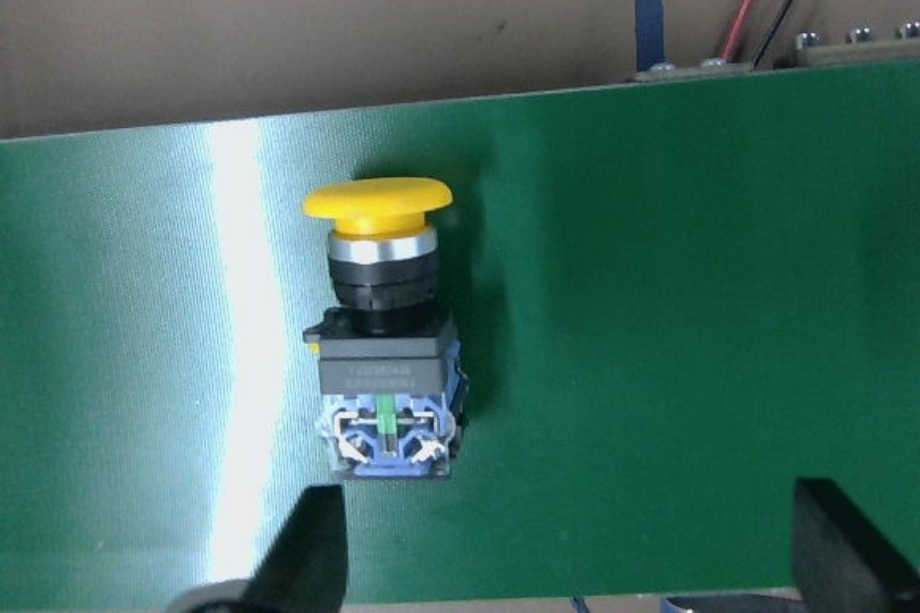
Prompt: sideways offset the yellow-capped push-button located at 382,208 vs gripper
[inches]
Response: About 1.8 inches to the left, I think.

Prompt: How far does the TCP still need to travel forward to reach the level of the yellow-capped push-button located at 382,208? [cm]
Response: Something like 3.5 centimeters.

